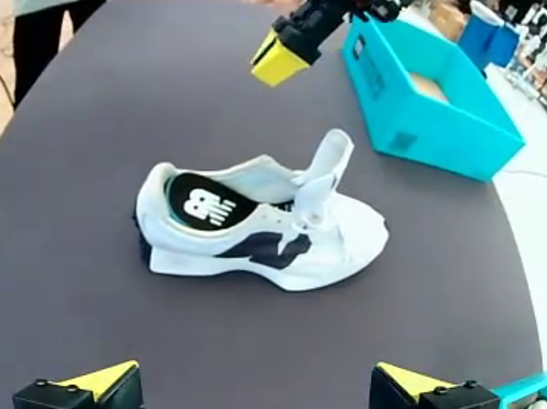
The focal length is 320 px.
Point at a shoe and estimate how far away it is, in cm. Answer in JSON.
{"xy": [272, 220], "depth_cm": 29.1}
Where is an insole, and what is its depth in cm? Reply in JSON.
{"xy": [203, 203], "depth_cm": 30.7}
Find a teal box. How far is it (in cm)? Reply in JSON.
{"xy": [466, 135], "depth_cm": 44.2}
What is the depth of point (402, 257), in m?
0.423
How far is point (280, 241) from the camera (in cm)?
31.5
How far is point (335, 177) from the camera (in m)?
0.242
